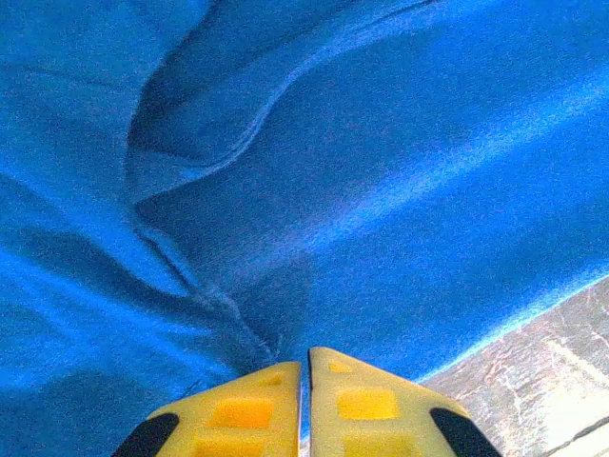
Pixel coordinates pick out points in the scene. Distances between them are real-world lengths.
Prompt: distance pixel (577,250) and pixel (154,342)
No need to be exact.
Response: The distance is about 141mm.

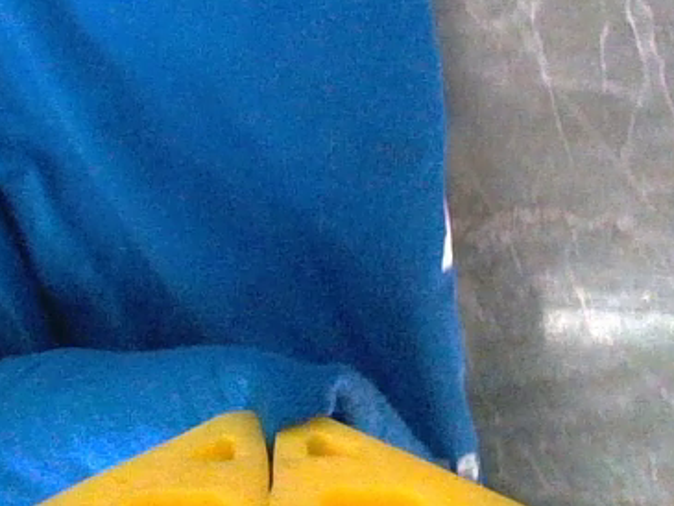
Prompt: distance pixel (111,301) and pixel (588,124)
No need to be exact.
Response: The distance is about 114mm.

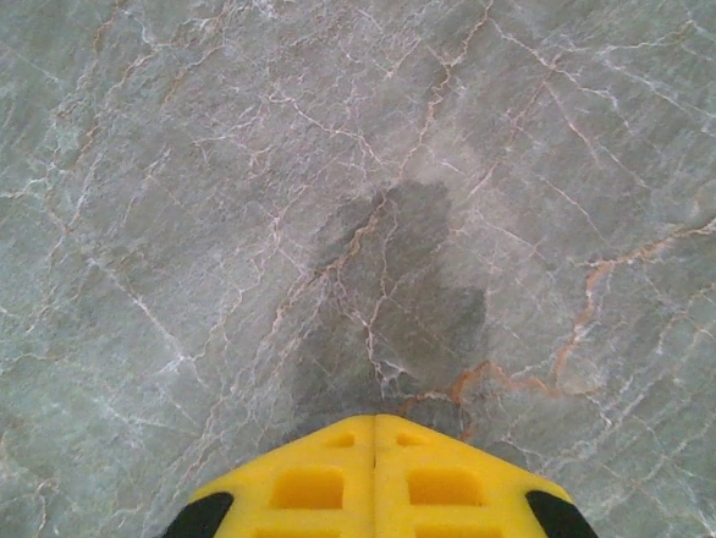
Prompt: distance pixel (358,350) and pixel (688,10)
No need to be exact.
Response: The distance is about 127mm.

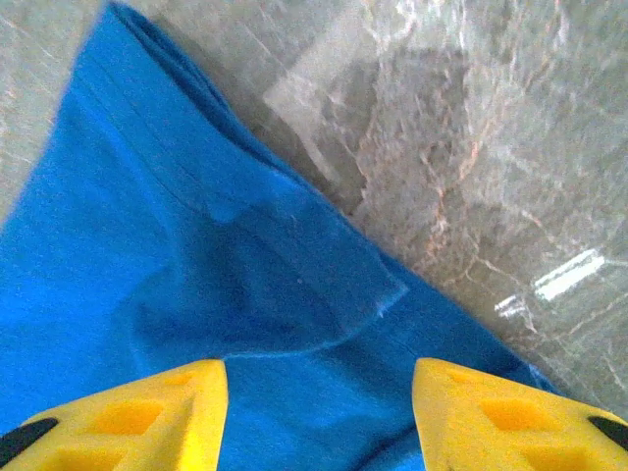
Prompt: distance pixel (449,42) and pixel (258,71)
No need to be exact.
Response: The distance is about 44mm.

